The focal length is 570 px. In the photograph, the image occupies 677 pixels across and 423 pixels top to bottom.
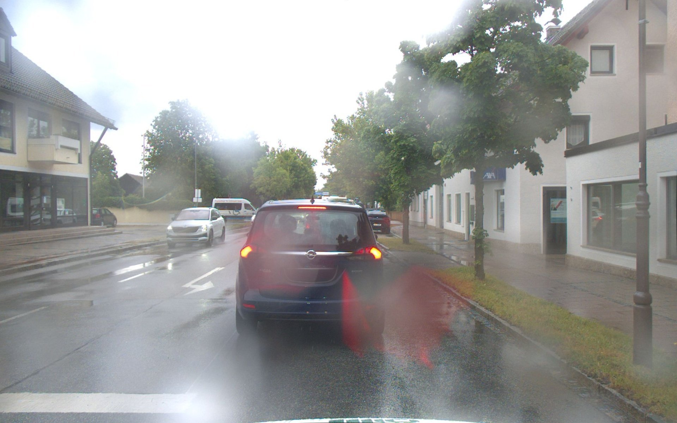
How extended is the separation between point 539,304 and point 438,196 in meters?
31.6

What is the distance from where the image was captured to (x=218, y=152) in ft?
177

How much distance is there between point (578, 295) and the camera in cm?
1022

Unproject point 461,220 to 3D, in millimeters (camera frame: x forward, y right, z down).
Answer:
(32833, 6739, 683)

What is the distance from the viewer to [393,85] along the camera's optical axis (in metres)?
24.7

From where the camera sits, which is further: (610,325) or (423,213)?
(423,213)

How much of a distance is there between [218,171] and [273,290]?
46.8 metres

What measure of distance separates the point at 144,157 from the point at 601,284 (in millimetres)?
41604

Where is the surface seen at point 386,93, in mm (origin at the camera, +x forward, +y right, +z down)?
(25209, 1868, -4846)

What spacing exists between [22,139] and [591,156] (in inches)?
955

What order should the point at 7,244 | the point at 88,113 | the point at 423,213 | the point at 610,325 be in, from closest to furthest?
the point at 610,325, the point at 7,244, the point at 88,113, the point at 423,213

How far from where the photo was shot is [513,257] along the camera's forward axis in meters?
18.3

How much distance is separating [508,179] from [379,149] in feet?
19.4

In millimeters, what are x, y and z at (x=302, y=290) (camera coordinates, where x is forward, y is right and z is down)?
(6195, -454, 861)

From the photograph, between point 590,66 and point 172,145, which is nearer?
point 590,66

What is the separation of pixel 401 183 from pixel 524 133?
1243 cm

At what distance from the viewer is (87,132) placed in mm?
33057

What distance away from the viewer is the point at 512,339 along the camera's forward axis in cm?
704

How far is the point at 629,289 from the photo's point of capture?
10487 millimetres

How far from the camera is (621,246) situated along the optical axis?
13.2 meters

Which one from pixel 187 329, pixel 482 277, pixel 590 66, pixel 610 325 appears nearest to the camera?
pixel 187 329

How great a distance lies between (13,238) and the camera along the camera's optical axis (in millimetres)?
23389

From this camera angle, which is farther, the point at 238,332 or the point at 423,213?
the point at 423,213
